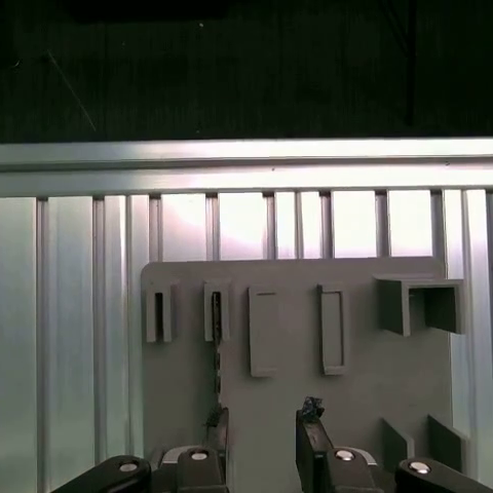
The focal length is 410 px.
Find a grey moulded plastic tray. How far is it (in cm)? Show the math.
Position in the image: (349, 333)
Opposite edges: (145, 379), (450, 373)
Size in pixels = √((450 - 145)² + (379 - 373)²) = 305 px
Real size ≈ 20.8 cm
Depth = focal length · real size / size in pixels = 410 · 20.8 / 305 = 28.0 cm
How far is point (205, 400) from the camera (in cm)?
27.2
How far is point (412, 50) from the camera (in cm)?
102.4
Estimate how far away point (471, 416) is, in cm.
28.0
